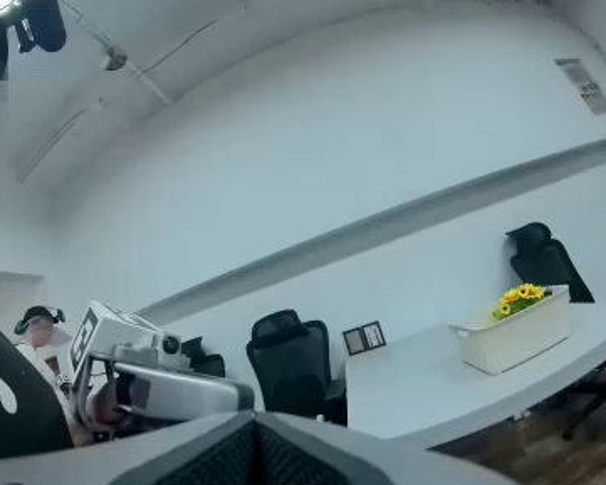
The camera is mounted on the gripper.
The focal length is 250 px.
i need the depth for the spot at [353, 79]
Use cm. Somewhere near 168.3 cm.
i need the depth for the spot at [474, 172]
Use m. Its depth is about 1.447 m.
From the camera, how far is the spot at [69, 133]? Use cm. I'd estimate 160.2 cm.
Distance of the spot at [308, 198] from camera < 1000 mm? No
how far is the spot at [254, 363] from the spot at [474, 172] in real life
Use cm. Close to 177.5 cm.
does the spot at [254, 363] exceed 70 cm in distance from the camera Yes
